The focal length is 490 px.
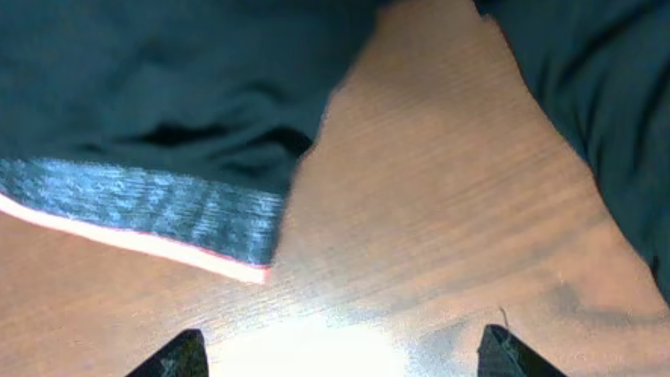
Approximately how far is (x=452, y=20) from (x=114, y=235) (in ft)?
0.710

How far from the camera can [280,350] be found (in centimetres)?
26.5

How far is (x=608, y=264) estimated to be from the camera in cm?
25.1

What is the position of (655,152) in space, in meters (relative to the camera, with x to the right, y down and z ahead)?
(0.162, -0.018, 0.244)

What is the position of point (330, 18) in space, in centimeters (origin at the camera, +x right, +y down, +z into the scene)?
(-0.2, -9.1, 26.3)

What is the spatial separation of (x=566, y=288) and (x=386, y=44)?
0.521ft

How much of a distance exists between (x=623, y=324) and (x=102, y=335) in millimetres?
280

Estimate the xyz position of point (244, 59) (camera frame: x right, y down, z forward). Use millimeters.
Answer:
(-48, -68, 259)

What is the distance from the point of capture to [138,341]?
0.272 metres

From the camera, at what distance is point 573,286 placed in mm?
252

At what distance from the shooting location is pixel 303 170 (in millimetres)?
265

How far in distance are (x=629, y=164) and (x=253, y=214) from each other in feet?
0.643

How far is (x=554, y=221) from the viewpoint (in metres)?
0.254

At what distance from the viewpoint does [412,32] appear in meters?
0.261

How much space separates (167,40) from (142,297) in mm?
140

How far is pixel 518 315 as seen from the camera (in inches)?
10.03

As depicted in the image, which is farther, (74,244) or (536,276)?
(74,244)

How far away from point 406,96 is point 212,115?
4.05 inches

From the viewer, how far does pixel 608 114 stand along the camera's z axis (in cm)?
24.7
